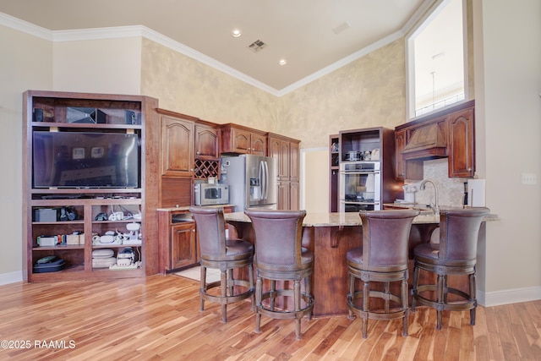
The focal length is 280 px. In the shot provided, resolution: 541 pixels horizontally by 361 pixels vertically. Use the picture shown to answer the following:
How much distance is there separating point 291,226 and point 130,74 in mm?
3550

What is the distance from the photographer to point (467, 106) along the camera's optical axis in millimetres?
3266

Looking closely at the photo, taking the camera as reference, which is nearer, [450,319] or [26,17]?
[450,319]

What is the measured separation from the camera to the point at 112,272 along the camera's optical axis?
12.4 ft

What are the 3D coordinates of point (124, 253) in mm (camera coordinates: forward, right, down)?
(3926, -2042, 1018)

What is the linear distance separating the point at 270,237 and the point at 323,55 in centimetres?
464

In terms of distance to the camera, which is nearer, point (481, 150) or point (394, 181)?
point (481, 150)

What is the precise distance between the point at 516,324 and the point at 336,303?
1589 mm

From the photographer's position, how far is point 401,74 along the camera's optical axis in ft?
16.8

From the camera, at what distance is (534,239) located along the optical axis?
3.03 m

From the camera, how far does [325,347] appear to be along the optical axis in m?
2.13

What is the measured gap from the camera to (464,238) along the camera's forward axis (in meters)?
2.33

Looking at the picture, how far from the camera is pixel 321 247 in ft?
8.50

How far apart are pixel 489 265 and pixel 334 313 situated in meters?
1.72

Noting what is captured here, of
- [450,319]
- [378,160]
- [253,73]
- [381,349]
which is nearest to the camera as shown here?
[381,349]

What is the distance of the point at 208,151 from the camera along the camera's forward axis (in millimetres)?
4875

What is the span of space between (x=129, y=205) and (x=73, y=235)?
0.77 metres

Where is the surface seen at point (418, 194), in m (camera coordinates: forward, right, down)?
(4.79, 2.52, 0.25)

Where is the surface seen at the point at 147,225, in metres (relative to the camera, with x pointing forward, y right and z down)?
(3.86, -1.69, 0.62)

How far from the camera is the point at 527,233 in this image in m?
3.00

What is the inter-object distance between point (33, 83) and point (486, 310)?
6.08 m

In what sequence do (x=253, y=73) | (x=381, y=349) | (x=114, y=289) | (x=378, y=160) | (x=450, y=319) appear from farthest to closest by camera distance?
(x=253, y=73), (x=378, y=160), (x=114, y=289), (x=450, y=319), (x=381, y=349)

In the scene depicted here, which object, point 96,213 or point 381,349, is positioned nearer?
point 381,349
